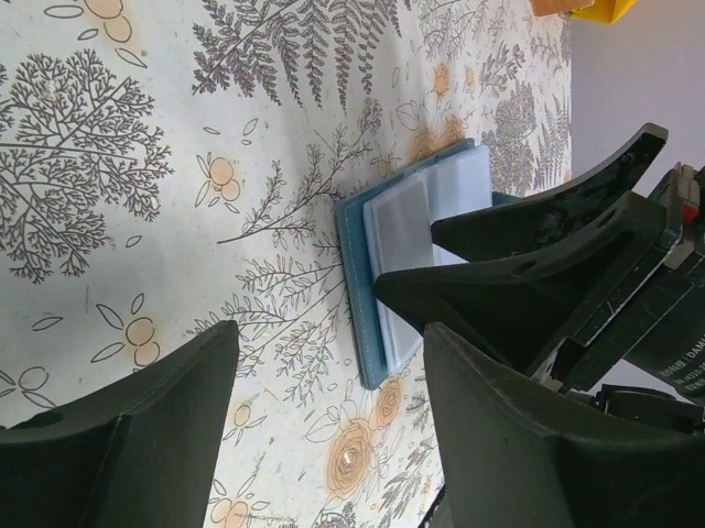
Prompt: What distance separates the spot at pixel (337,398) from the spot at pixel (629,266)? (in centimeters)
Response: 14.1 cm

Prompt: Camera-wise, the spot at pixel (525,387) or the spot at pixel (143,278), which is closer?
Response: The spot at pixel (525,387)

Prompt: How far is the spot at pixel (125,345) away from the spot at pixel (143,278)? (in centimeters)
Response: 2.1 cm

